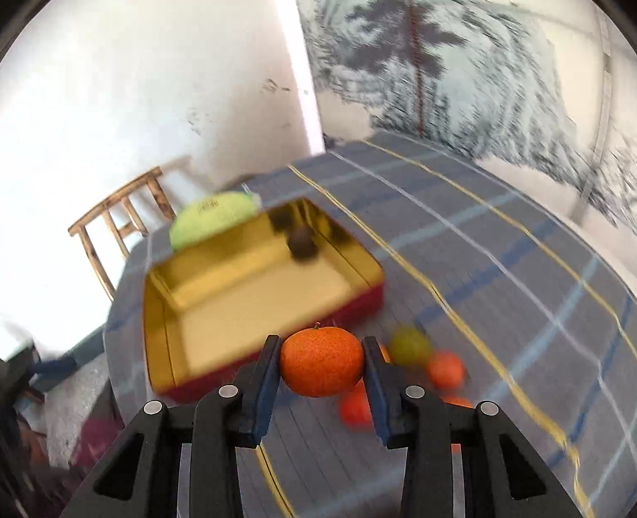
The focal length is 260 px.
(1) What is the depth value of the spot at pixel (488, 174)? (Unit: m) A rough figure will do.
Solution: 0.44
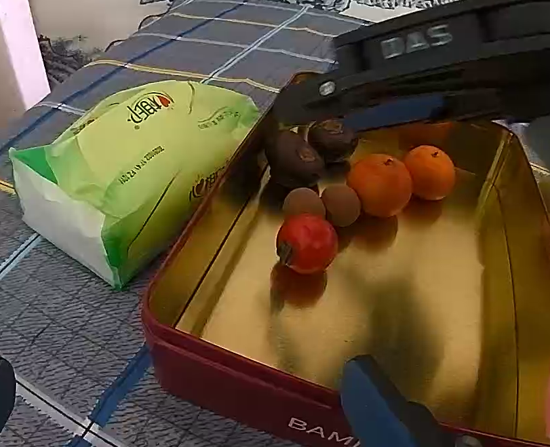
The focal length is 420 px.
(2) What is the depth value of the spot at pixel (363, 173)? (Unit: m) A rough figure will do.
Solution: 0.25
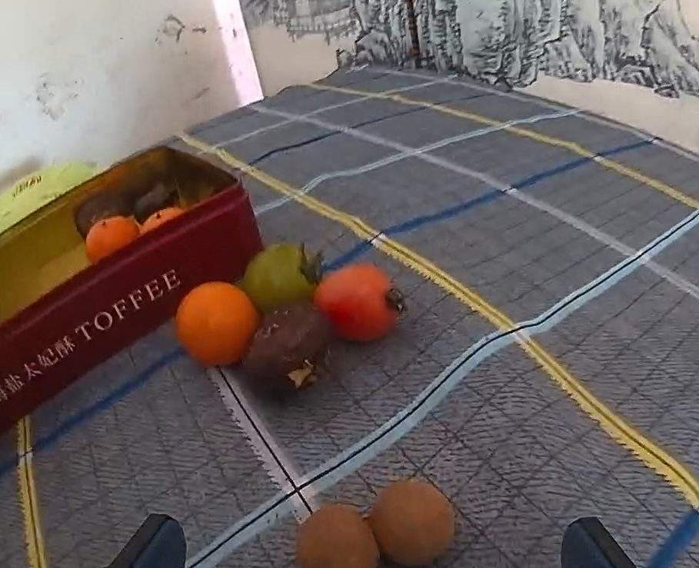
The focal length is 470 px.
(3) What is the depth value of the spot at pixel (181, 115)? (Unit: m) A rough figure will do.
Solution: 1.10
